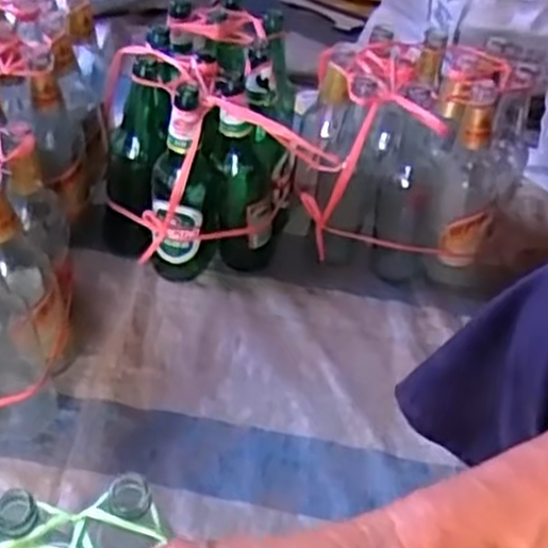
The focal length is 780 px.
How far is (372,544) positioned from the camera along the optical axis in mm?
285

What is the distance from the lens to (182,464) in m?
0.789

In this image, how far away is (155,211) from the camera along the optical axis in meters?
0.866

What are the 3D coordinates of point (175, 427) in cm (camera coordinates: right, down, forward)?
(-10.2, 15.8, 81.0)

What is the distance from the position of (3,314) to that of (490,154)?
0.558 m

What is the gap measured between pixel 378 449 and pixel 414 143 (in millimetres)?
344

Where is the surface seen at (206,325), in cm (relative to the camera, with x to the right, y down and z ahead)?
(-7.8, 5.9, 90.2)

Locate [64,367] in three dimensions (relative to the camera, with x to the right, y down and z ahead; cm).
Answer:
(-22.6, 10.1, 83.6)

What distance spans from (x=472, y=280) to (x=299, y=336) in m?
0.236

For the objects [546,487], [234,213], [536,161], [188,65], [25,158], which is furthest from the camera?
[536,161]

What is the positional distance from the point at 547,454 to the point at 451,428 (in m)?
0.219

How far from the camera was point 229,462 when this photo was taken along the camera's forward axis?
0.801 m

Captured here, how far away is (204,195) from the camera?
0.855 metres

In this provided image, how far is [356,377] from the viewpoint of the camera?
88.6cm

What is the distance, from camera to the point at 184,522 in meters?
0.753

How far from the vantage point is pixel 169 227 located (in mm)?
876

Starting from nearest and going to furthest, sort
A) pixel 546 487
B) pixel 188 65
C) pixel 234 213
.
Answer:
pixel 546 487, pixel 188 65, pixel 234 213

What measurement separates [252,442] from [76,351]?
21.5cm

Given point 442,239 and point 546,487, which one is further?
point 442,239

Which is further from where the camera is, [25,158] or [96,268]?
[96,268]

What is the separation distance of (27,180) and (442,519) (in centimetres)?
56.4

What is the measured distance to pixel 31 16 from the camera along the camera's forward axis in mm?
871

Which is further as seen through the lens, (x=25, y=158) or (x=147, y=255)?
(x=147, y=255)
